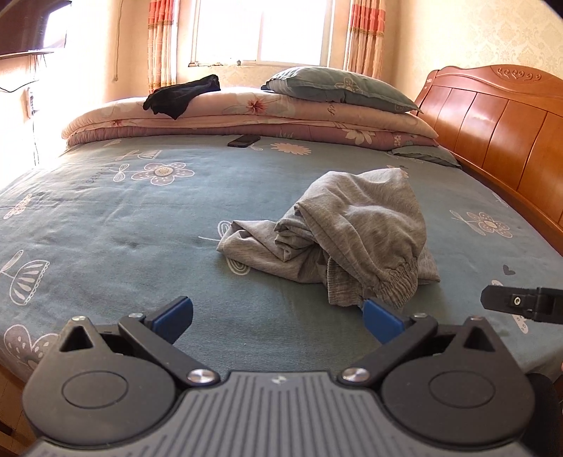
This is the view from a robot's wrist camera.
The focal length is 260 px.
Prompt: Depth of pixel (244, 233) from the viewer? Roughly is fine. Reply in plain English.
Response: From the lens, pixel (244, 233) is about 39 cm away.

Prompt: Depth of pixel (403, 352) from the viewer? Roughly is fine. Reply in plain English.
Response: From the lens, pixel (403, 352) is about 7 cm away.

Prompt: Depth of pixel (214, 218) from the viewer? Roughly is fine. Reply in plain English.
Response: From the lens, pixel (214, 218) is about 45 cm away.

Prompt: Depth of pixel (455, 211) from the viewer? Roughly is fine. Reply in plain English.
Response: From the lens, pixel (455, 211) is about 60 cm away.

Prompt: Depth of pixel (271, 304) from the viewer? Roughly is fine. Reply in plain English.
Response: From the lens, pixel (271, 304) is about 31 cm away.

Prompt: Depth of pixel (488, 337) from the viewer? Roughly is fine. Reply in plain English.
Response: From the lens, pixel (488, 337) is about 6 cm away.

